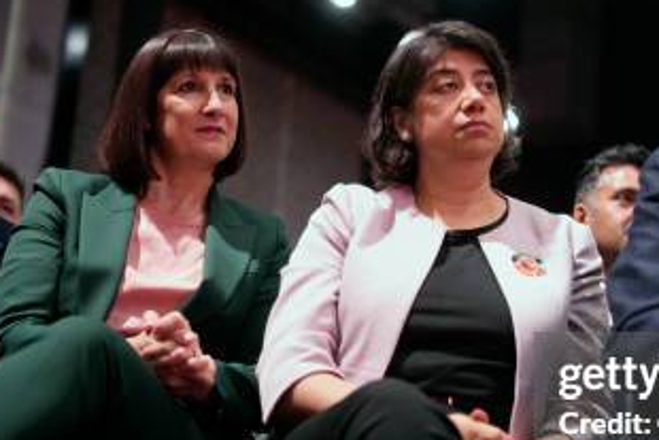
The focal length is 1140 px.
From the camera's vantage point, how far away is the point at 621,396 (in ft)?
5.37

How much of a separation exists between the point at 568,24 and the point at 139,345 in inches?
213

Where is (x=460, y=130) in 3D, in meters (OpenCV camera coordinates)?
(0.24, -0.16, 2.08)

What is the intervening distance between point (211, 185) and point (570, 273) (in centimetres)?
79

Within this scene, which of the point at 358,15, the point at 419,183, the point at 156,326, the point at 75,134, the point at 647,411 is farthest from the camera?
the point at 358,15

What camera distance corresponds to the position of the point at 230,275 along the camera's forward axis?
212 cm

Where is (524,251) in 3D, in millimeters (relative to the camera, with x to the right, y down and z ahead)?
(344, 56, 1988)

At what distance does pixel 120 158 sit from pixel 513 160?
0.79m

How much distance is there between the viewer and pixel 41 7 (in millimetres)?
5055

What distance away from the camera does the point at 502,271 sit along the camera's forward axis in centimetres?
193

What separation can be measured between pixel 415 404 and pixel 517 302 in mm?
453

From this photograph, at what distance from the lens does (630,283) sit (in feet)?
5.74

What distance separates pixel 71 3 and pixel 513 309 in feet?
12.4

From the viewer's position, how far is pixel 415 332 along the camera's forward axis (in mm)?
1881

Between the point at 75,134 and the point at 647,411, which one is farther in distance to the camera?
the point at 75,134

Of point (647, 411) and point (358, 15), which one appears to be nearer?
point (647, 411)

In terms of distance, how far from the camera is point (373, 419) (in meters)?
1.48

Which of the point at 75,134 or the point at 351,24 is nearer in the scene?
the point at 75,134

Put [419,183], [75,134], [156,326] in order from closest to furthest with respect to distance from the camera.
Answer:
[156,326], [419,183], [75,134]

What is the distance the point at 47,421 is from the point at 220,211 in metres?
0.76

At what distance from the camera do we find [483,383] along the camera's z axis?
1.83m

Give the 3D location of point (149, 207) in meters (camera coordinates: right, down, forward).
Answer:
(-0.35, -0.02, 2.28)

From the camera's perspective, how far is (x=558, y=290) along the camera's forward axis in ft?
6.31
